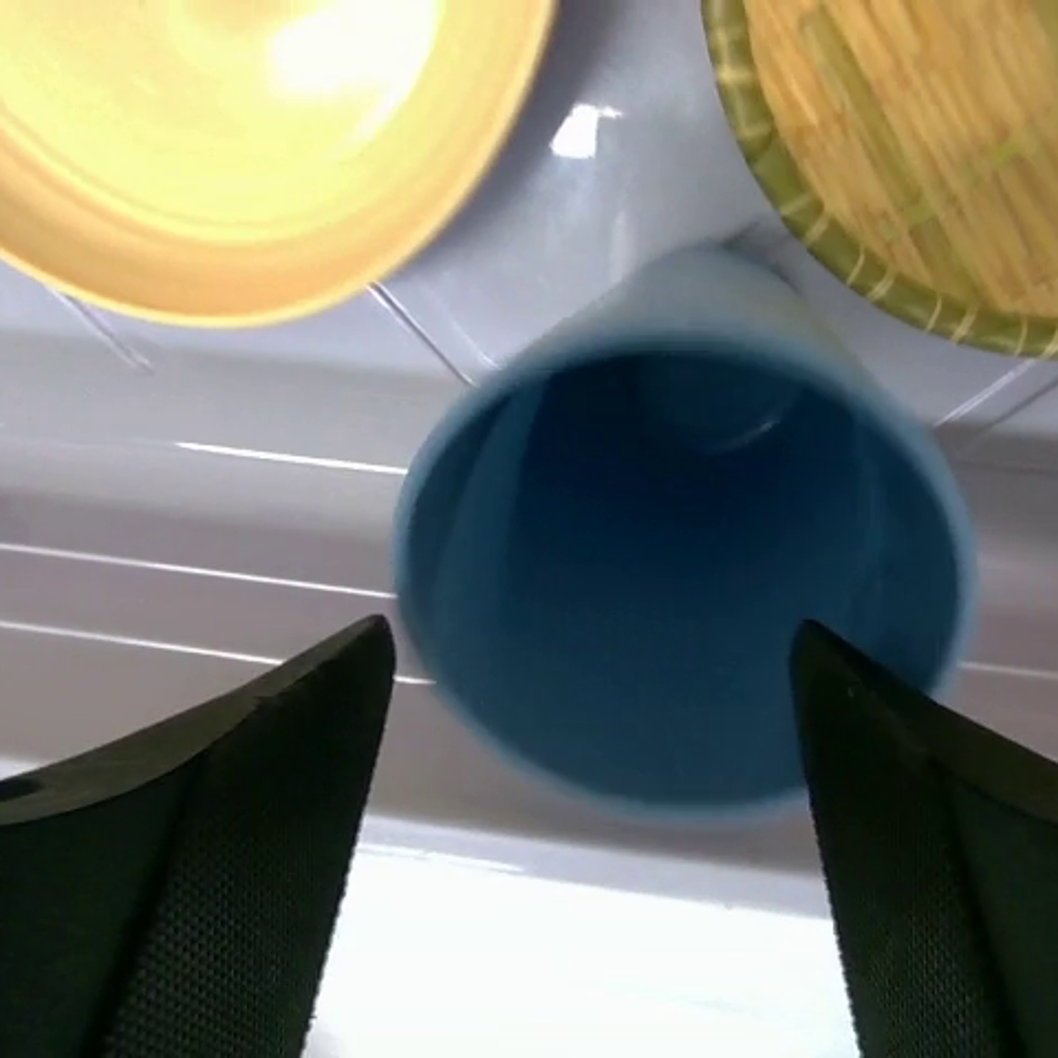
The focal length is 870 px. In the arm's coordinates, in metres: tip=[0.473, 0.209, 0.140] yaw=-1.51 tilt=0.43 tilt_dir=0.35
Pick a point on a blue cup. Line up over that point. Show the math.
Blue cup: pixel (682, 585)
Spot straight below the gripper: (652, 428)
Error right in the image ~ 0.013 m
Error up in the image ~ -0.018 m
Image right, in the arm's axes = (cos(yaw), sin(yaw)) = (cos(-1.51), sin(-1.51)) = (0.061, -0.998)
Image up, in the arm's axes = (-sin(yaw), cos(yaw)) = (0.998, 0.061)
Move = error right * image right + error up * image up = 0.013 * (0.061, -0.998) + (-0.018) * (0.998, 0.061) = (-0.017, -0.014) m
Goal = tip + move = (0.473, 0.209) + (-0.017, -0.014) = (0.456, 0.195) m
Length of the move = sqrt((-0.017)**2 + (-0.014)**2) = 0.022 m
Lined up already (within 0.02 m)? 0.022 >= 0.02, so no
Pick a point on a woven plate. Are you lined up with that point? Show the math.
Woven plate: pixel (1023, 155)
Spot straight below the gripper: (652, 428)
Error right in the image ~ 0.086 m
Error up in the image ~ 0.072 m
Image right, in the arm's axes = (cos(yaw), sin(yaw)) = (cos(-1.51), sin(-1.51)) = (0.061, -0.998)
Image up, in the arm's axes = (-sin(yaw), cos(yaw)) = (0.998, 0.061)
Move = error right * image right + error up * image up = 0.086 * (0.061, -0.998) + 0.072 * (0.998, 0.061) = (0.077, -0.081) m
Goal = tip + move = (0.473, 0.209) + (0.077, -0.081) = (0.550, 0.128) m
Length of the move = sqrt(0.077**2 + (-0.081)**2) = 0.112 m
Lined up (within 0.02 m)? 0.112 >= 0.02, so no
